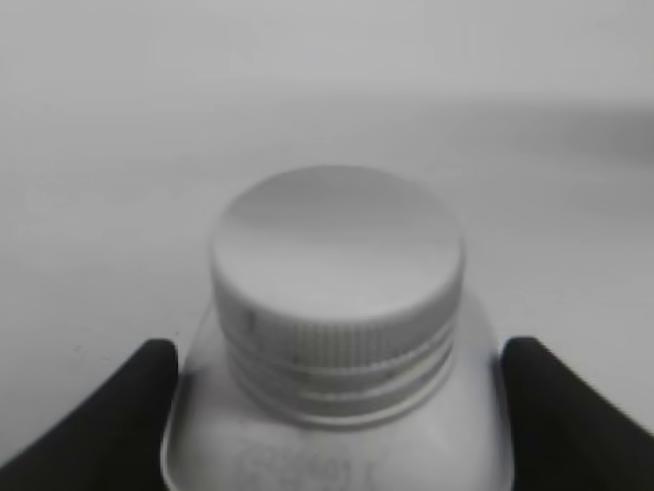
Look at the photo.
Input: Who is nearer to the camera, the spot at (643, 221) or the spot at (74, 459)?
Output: the spot at (74, 459)
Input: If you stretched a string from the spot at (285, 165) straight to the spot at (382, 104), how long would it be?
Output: It's about 8 cm.
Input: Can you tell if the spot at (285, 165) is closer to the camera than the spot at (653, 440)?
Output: No.
